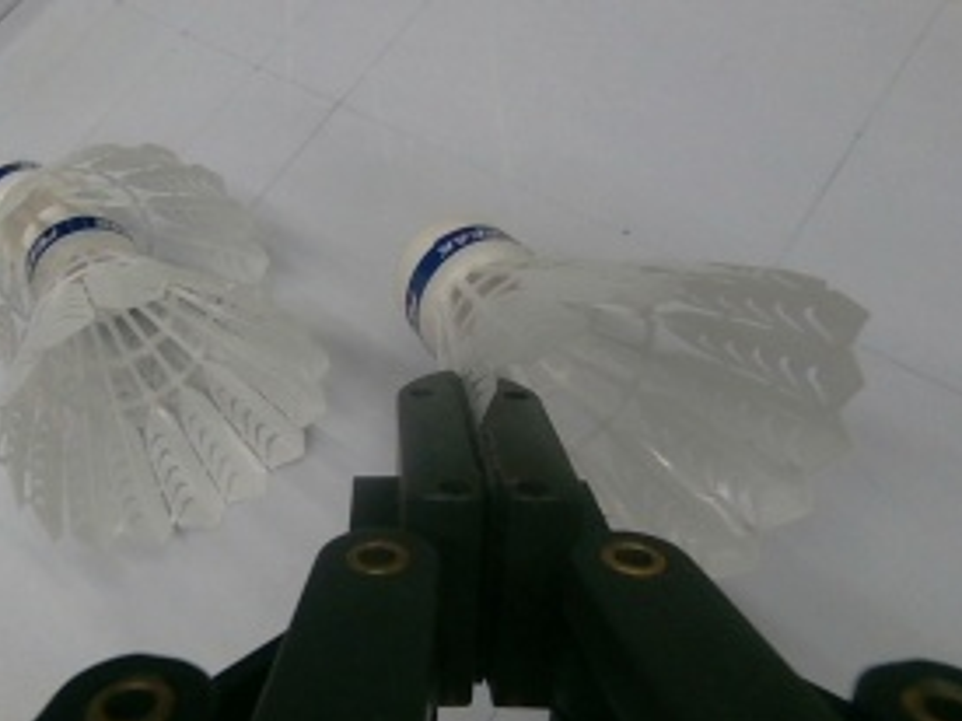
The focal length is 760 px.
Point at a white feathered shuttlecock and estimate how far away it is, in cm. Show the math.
Location: (162, 397)
Edge pixels: (134, 148), (173, 527)
Span in the image = √((173 − 134)² + (527 − 148)²) = 381 px
Real span ≈ 8.8 cm
Depth = focal length × real span ÷ span in the image = 760 × 8.8 ÷ 381 = 17.6 cm
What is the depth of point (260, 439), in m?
0.173
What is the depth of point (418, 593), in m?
0.069
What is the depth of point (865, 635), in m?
0.141
